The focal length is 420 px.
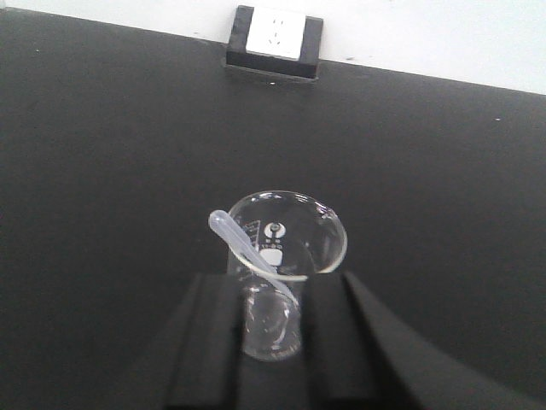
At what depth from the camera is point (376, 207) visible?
43.4 cm

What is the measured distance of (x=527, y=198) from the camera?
1.569 feet

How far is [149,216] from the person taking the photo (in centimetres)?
38.4

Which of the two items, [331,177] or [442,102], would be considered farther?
[442,102]

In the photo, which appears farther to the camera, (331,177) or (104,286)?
(331,177)

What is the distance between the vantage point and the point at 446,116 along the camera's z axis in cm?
61.7

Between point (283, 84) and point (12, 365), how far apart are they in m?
0.492

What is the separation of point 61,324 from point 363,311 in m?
0.264

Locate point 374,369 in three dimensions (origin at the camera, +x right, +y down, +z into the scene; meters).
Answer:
(0.020, 0.035, 0.084)

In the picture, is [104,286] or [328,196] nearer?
[104,286]

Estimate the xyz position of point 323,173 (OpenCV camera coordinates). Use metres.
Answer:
(0.057, -0.021, 0.471)

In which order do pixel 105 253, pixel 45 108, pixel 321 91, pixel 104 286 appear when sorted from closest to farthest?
pixel 104 286, pixel 105 253, pixel 45 108, pixel 321 91

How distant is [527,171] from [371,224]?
0.253 m

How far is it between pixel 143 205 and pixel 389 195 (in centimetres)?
25.4

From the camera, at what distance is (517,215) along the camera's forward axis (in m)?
0.452

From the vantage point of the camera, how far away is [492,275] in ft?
1.239

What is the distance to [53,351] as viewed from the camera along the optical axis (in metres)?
0.275

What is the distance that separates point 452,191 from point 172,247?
12.23 inches

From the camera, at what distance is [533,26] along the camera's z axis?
0.654 metres

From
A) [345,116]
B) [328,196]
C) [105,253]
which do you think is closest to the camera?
[105,253]

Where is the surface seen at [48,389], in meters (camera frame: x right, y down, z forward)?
(-0.135, 0.119, 0.256)

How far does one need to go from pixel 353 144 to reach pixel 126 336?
13.77 inches

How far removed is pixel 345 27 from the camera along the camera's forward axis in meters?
0.692
